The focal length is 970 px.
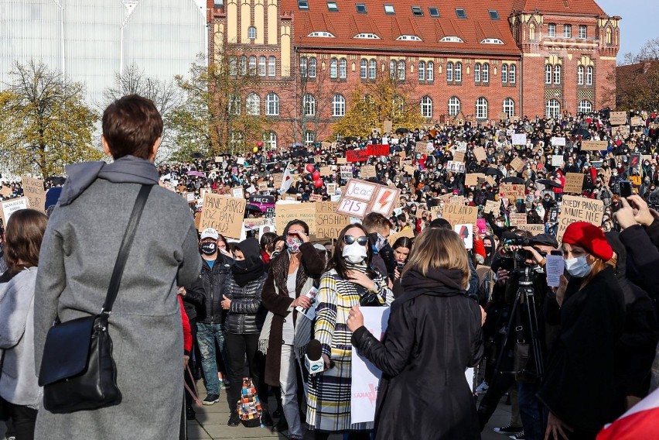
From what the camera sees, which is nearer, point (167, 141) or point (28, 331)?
point (28, 331)

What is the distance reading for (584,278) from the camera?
4898 millimetres

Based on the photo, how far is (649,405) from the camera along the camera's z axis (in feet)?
6.50

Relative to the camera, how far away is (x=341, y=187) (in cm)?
2625

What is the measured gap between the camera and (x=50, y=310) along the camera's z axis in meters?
3.29

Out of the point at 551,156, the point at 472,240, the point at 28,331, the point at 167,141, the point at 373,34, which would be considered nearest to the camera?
the point at 28,331

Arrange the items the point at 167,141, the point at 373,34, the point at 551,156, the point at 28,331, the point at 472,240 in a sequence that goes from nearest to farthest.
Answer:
1. the point at 28,331
2. the point at 472,240
3. the point at 551,156
4. the point at 167,141
5. the point at 373,34

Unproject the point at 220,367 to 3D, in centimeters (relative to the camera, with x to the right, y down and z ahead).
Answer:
(-116, 156, 1034)

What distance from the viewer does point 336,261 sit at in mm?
5652

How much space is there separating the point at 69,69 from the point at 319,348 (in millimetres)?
62654

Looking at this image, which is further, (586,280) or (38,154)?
(38,154)

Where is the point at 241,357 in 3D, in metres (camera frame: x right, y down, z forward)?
(-0.77, 1.20, 8.50)

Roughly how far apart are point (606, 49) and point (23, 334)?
78.8 meters

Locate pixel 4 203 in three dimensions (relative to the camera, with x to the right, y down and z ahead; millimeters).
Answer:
(-4314, -221, 12930)

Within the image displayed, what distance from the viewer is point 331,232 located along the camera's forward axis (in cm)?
1206

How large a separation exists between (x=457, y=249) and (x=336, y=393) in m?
1.47

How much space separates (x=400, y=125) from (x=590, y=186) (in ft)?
140

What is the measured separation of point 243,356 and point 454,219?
636 centimetres

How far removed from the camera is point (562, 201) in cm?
1180

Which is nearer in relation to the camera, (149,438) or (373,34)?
(149,438)

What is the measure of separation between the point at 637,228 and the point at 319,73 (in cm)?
7080

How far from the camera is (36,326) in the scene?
3299 millimetres

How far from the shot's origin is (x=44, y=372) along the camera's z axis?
10.4 ft
